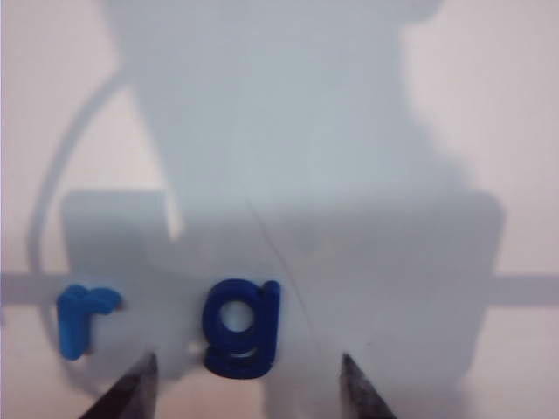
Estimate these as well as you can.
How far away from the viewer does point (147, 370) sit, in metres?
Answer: around 0.089 metres
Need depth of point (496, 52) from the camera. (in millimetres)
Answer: around 102 millimetres
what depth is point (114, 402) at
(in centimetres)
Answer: around 7.8 centimetres
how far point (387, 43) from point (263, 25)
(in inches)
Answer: around 1.2 inches
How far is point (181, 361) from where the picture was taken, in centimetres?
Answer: around 13.0 centimetres
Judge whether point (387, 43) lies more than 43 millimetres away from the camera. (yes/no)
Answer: yes
